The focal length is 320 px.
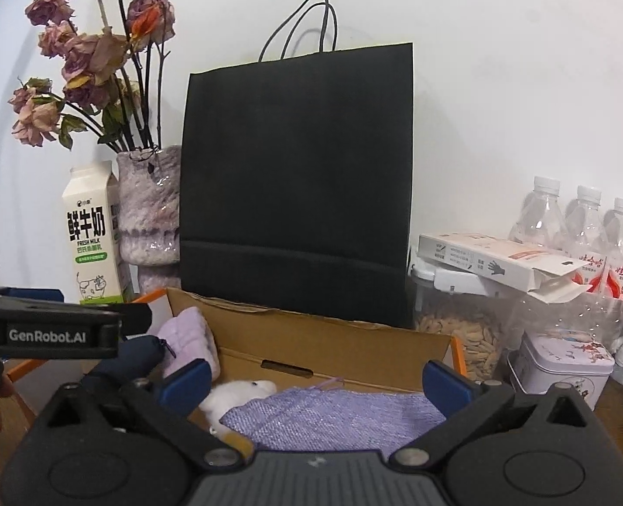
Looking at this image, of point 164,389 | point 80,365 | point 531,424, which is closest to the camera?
point 531,424

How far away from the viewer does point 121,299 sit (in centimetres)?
39.5

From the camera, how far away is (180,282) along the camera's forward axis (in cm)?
40.2

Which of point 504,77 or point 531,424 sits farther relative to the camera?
point 504,77

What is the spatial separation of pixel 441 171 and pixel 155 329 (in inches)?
15.00

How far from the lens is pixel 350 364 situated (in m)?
0.30

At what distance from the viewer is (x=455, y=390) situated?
9.8 cm

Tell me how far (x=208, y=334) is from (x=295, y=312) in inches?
3.63

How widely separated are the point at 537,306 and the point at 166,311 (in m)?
0.43

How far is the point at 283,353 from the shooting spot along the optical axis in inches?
12.86

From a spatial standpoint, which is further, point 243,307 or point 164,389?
point 243,307

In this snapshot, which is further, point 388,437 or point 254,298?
point 254,298

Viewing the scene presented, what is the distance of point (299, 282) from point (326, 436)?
0.583 ft

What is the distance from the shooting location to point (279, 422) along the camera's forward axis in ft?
0.53

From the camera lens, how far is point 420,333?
271 millimetres

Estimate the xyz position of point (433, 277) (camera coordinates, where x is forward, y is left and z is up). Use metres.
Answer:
(0.271, -0.107, -0.020)

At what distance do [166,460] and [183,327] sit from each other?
28.0 centimetres

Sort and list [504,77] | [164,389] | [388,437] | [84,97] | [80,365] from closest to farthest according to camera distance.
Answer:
[164,389], [388,437], [80,365], [84,97], [504,77]

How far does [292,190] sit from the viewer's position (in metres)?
0.30

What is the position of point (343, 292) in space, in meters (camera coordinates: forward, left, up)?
(0.302, -0.030, -0.036)

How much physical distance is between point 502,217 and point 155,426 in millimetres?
396

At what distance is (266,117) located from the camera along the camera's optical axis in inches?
11.72

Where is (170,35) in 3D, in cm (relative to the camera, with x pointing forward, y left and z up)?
(26.8, 15.2, 24.0)
